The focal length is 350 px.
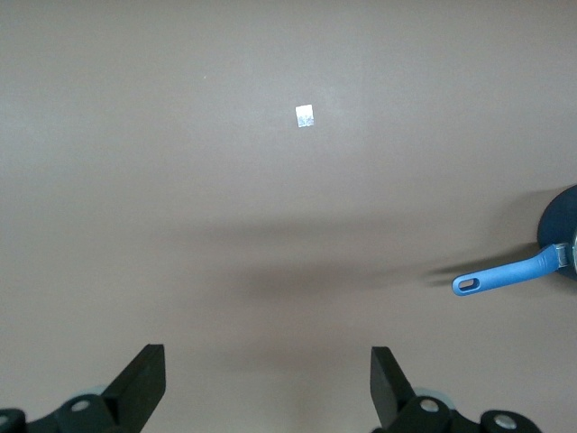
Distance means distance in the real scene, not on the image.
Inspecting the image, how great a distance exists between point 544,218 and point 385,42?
368 millimetres

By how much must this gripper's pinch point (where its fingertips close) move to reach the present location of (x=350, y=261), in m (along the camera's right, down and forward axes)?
(0.107, 0.005, 0.410)

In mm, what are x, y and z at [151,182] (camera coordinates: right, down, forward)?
(-223, -60, 558)

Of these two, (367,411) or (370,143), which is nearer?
(370,143)

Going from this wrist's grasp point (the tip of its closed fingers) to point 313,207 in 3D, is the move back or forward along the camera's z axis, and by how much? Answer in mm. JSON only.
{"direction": "forward", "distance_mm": 395}

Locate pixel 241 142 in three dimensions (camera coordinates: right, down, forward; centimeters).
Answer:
(-7.8, -12.2, 54.3)

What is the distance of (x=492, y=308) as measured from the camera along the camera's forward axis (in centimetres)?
58.3

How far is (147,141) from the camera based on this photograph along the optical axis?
1.792ft

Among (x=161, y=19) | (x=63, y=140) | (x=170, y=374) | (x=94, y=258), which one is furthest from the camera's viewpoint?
(x=170, y=374)

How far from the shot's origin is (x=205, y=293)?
59.2cm

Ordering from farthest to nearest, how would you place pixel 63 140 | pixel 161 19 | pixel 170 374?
pixel 170 374 > pixel 63 140 > pixel 161 19

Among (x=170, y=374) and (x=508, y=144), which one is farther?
(x=170, y=374)

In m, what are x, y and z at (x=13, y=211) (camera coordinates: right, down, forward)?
(-0.461, -0.015, 0.574)

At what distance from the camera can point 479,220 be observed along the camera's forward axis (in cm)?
55.6

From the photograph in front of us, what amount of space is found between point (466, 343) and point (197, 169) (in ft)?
1.764

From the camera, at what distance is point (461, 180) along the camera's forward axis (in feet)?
1.788

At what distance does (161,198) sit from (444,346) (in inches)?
21.19

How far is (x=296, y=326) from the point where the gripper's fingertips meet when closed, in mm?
451

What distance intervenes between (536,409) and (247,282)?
0.562m

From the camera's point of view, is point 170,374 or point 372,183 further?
point 170,374

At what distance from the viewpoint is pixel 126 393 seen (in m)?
0.116

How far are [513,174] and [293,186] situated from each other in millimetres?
344

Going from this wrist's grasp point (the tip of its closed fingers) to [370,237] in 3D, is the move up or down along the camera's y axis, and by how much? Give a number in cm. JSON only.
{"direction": "up", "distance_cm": 3.4}

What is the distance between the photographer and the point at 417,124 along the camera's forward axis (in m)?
0.531

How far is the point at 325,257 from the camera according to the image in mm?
574

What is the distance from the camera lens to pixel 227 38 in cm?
51.4

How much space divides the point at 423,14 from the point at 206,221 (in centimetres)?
44.9
